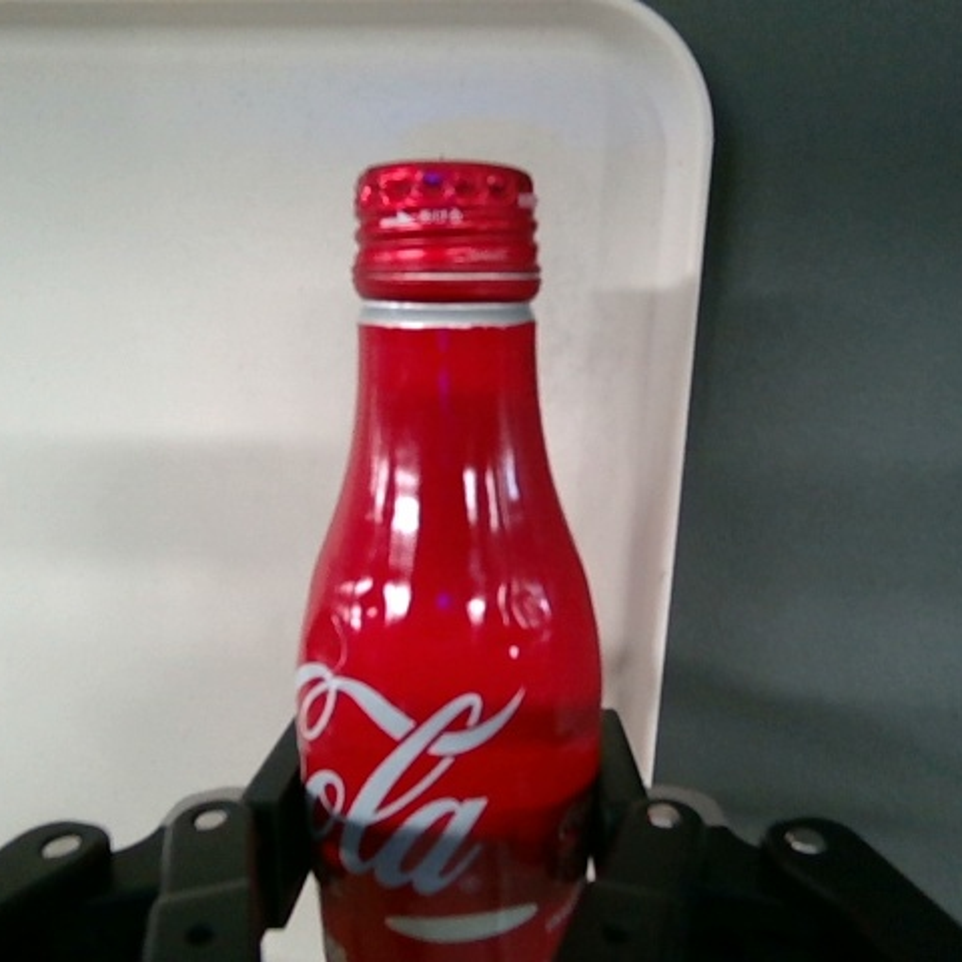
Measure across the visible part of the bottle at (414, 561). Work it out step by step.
Actual size ≈ 3.9 cm
Edges: (317, 561), (580, 561)
Size in pixels = 580 - 317 = 263 px
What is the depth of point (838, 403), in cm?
18.9
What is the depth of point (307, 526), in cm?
21.2
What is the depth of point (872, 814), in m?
0.199
